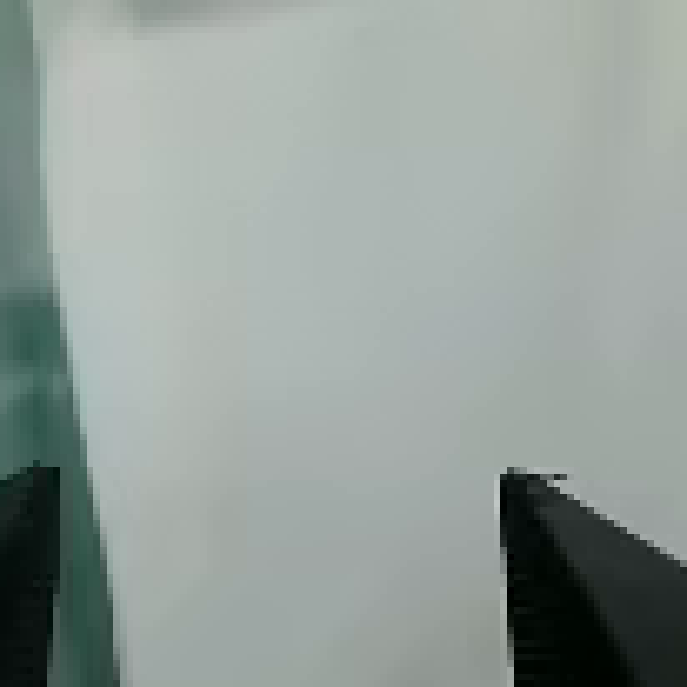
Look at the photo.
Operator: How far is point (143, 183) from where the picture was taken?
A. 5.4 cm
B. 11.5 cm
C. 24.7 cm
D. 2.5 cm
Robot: C. 24.7 cm
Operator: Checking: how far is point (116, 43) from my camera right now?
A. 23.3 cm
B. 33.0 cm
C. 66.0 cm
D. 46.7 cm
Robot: A. 23.3 cm
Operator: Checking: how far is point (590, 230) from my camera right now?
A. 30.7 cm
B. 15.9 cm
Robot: A. 30.7 cm
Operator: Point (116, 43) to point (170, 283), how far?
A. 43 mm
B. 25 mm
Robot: A. 43 mm
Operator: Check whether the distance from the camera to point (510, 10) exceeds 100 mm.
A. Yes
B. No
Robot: A. Yes
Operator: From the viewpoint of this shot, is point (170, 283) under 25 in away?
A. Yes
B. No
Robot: A. Yes
